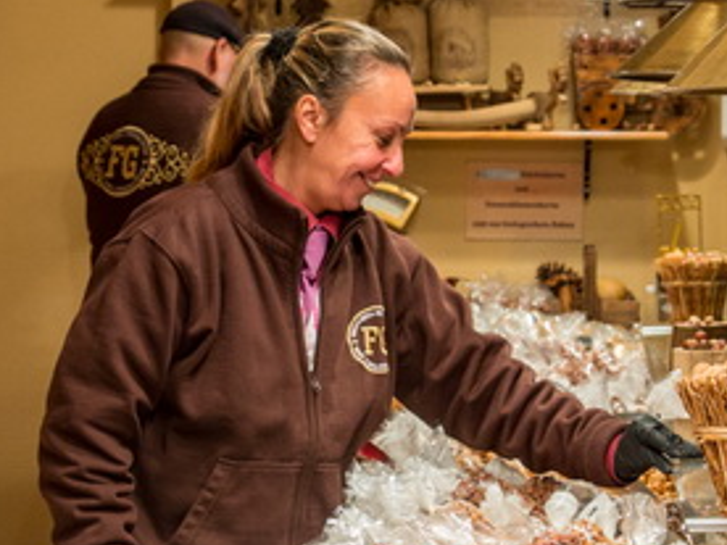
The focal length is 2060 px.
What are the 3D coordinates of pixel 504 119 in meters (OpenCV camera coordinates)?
(0.48, -0.52, 7.09)

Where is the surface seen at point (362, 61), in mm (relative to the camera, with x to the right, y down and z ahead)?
(-3, -359, 3528)

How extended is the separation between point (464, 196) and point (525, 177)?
23 centimetres

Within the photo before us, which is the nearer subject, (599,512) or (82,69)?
(599,512)

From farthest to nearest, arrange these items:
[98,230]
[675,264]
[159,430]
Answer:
[98,230]
[675,264]
[159,430]

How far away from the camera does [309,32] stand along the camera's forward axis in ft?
11.8

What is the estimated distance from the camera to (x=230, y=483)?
337 cm

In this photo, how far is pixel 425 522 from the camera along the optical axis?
3391 millimetres

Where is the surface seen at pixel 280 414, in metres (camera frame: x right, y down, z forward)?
(-0.14, 0.23, 3.39)

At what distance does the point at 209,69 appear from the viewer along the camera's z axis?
20.2 ft

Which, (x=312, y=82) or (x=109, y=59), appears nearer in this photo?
(x=312, y=82)

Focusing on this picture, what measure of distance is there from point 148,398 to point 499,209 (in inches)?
169

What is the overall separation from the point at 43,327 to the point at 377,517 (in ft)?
13.8

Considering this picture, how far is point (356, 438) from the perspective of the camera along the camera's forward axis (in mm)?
3548

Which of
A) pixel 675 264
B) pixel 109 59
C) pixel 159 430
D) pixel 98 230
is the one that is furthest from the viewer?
pixel 109 59

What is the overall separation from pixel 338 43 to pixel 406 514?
816 mm

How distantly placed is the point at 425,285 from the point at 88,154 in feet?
8.54

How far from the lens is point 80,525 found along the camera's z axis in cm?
317

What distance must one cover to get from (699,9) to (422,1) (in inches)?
159

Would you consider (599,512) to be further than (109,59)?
No

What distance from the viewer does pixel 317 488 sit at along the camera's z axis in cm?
343

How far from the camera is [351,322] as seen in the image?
3554mm

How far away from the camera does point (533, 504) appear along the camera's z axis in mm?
3771
